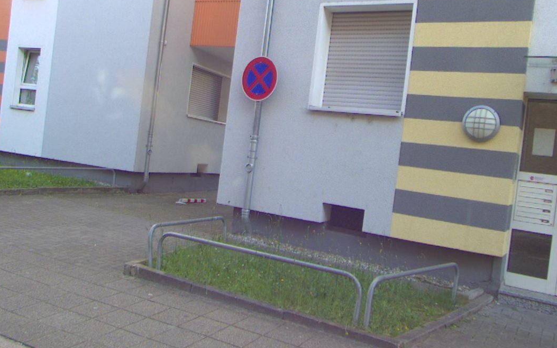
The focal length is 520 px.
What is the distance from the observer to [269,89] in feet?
23.0

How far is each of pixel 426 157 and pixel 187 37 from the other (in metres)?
8.48

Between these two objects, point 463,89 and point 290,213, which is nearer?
point 463,89

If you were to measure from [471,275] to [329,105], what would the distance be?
2722 mm

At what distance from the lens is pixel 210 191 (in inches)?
598

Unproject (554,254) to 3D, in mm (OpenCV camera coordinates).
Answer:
(3080, 861, 5960)

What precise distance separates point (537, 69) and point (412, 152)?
1.56 metres

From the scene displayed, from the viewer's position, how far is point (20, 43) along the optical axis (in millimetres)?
13238

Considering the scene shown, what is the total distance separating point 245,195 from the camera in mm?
7407

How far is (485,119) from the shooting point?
19.1ft

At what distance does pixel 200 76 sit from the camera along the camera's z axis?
14.4m

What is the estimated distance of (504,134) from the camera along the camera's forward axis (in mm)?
5814

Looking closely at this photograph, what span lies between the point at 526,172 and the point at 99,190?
27.8 ft

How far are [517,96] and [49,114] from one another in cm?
1092

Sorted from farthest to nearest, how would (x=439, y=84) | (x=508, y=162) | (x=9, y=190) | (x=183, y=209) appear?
(x=183, y=209) > (x=9, y=190) > (x=439, y=84) > (x=508, y=162)

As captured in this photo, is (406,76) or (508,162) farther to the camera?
(406,76)

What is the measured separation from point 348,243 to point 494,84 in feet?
8.32

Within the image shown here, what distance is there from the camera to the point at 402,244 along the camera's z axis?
6.46 meters

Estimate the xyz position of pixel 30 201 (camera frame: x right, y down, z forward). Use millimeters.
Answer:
(-4507, 474, 9358)

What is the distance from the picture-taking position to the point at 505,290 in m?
5.93

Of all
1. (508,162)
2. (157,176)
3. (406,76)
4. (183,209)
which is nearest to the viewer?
(508,162)

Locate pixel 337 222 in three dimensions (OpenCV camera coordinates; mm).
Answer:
(786, 627, 7005)

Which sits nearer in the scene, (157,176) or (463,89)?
(463,89)
